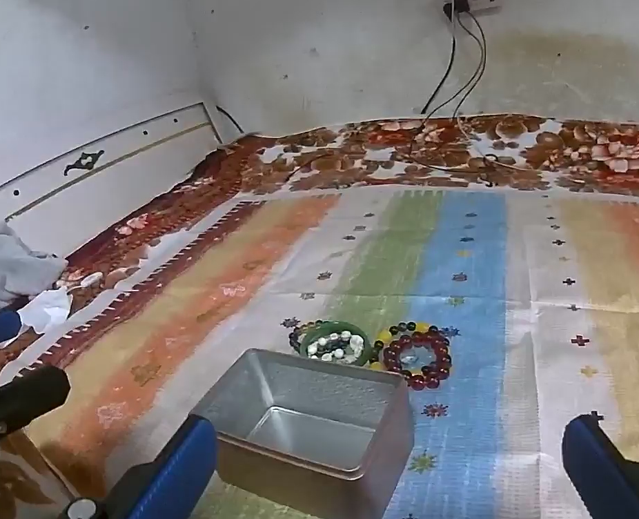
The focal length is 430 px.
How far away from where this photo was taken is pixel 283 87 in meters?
1.39

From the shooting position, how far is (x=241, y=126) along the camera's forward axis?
1.53 meters

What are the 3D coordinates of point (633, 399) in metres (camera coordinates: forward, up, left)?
(0.279, -0.118, -0.270)

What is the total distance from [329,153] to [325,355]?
2.794 feet

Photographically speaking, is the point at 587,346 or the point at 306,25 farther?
the point at 306,25

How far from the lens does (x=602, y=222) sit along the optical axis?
23.69 inches

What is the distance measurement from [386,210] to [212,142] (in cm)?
93.3

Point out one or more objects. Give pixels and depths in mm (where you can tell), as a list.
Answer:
- floral blanket [531,146]: 977 mm
- green bangle [310,333]
- striped mat [635,339]: 345 mm
- dark red bead ring [435,357]
- power strip [473,1]: 986 mm

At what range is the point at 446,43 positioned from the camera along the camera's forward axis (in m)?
1.10

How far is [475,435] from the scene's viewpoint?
29.3 cm

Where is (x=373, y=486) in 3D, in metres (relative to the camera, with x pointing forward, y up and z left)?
(0.229, -0.137, -0.029)

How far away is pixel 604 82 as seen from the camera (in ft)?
3.07

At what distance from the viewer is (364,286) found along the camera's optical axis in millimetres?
550

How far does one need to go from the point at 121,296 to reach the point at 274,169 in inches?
25.15

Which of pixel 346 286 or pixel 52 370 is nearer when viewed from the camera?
pixel 52 370

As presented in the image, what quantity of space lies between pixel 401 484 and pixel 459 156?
918mm

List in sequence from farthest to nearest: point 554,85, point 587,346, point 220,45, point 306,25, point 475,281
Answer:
1. point 220,45
2. point 306,25
3. point 554,85
4. point 475,281
5. point 587,346

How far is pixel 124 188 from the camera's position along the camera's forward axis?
1157 mm
